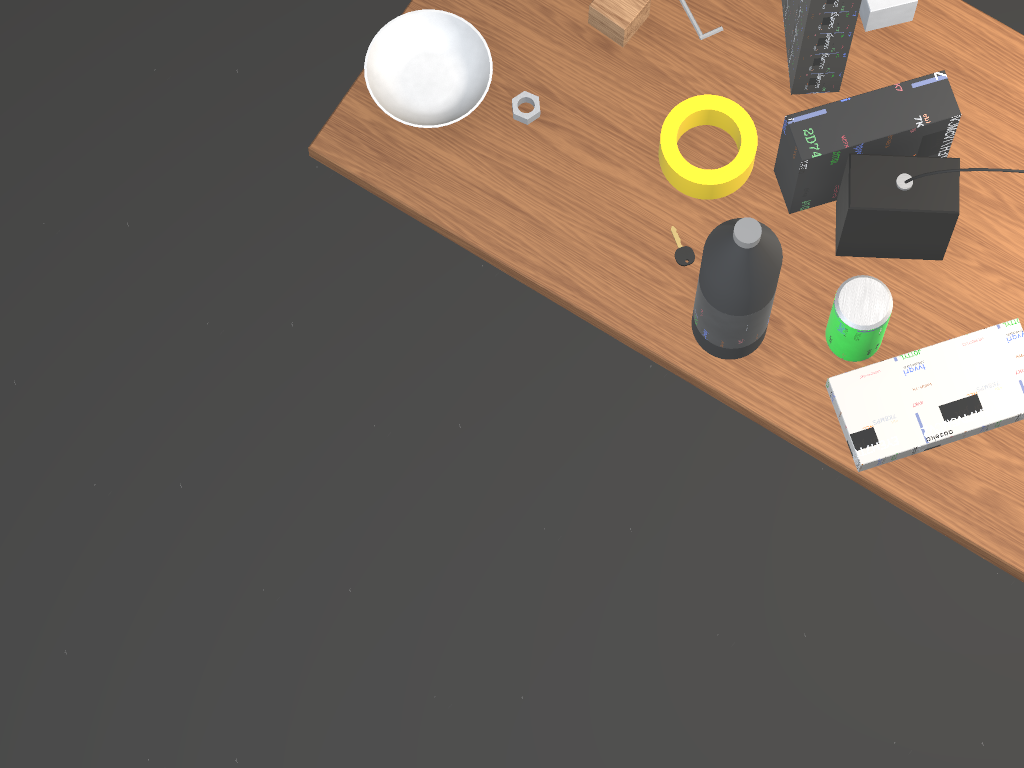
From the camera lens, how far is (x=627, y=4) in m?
4.019

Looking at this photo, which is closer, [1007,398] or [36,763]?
[1007,398]

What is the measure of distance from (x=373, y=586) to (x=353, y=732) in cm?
19.9

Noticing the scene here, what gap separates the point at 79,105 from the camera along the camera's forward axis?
4733 mm

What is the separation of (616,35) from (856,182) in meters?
0.383

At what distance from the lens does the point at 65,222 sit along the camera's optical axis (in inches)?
184.23

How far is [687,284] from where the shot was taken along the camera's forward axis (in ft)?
13.016

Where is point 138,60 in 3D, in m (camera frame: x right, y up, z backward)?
(-0.523, 0.453, -4.754)

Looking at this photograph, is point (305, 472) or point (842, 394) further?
point (305, 472)

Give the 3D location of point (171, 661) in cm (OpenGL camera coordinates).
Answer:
(-45.1, -36.7, -449.0)

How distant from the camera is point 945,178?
3.839 metres

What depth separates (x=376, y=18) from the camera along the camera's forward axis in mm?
4775

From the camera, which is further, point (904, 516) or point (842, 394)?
point (904, 516)

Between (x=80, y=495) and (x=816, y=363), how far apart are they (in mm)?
1134

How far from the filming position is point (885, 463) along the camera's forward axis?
390.0cm

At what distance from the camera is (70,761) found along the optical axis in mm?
4448

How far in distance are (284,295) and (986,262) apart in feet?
3.599
